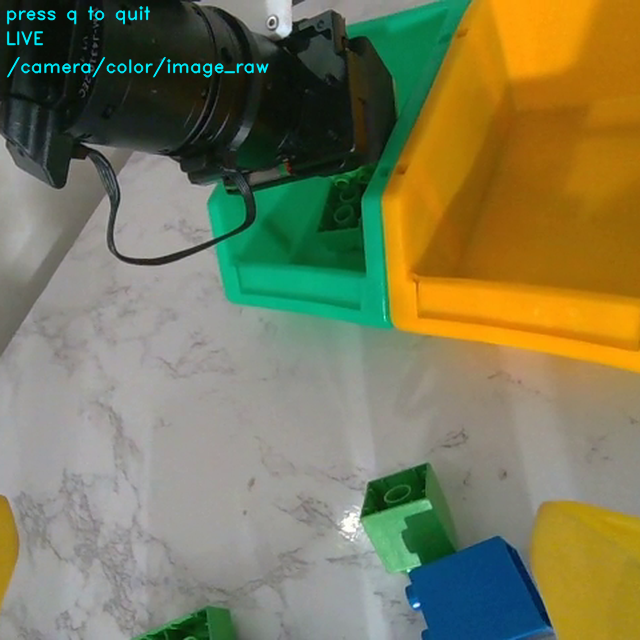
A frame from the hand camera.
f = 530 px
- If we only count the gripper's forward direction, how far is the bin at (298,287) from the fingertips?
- Approximately 21.4 cm.
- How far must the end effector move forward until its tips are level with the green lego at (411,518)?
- Approximately 9.4 cm.
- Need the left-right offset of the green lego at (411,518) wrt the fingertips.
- Right by 5.7 cm.
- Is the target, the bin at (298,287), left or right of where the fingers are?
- Right.
